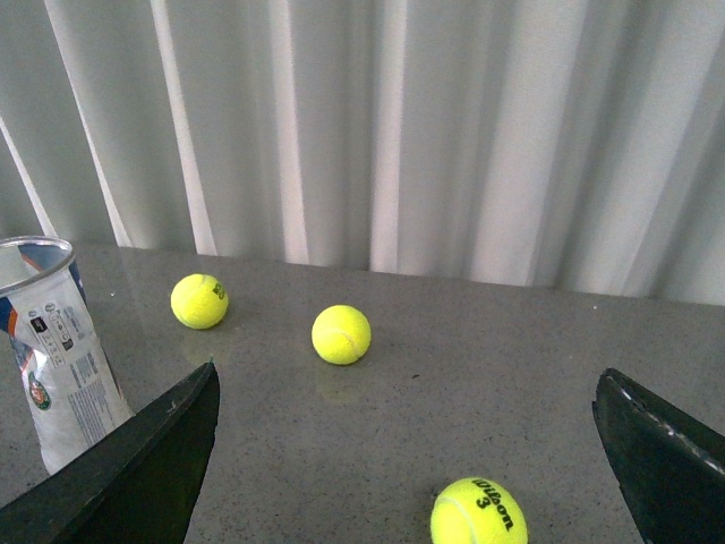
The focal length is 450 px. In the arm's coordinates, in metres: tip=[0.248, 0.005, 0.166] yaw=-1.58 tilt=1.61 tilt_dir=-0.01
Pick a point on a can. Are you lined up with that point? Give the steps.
Can: pixel (57, 364)
Where the gripper would land if lowered vertically: below the image
Offset right in the image ≈ -0.222 m
Offset up in the image ≈ 0.164 m
Image right, in the arm's axes = (cos(yaw), sin(yaw)) = (cos(-1.58), sin(-1.58)) = (-0.009, -1.000)
Image up, in the arm's axes = (-sin(yaw), cos(yaw)) = (1.000, -0.009)
Move = offset right × image right + offset up × image up = -0.222 × (-0.009, -1.000) + 0.164 × (1.000, -0.009) = (0.166, 0.221) m
Goal = tip + move = (0.248, 0.005) + (0.166, 0.221) = (0.414, 0.226) m
Length of the move = √(0.166² + 0.221²) = 0.276 m
Lined up (within 0.02 m)? 0.276 ≥ 0.02, so no
